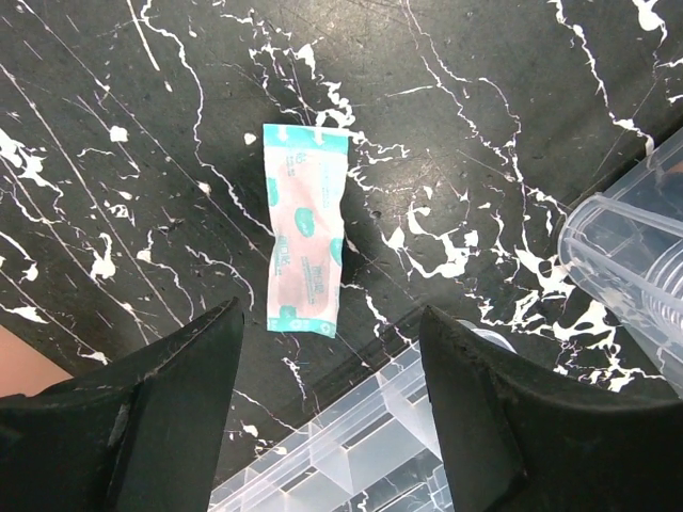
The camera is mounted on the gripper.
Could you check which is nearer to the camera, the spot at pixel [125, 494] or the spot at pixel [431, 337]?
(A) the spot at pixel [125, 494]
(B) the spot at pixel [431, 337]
A
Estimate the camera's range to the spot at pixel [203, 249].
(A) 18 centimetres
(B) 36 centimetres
A
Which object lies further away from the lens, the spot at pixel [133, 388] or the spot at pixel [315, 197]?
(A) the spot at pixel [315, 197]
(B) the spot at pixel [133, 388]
A
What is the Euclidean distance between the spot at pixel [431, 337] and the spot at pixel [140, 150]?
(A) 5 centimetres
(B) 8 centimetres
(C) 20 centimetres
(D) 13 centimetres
D
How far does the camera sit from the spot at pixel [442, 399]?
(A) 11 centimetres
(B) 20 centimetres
A
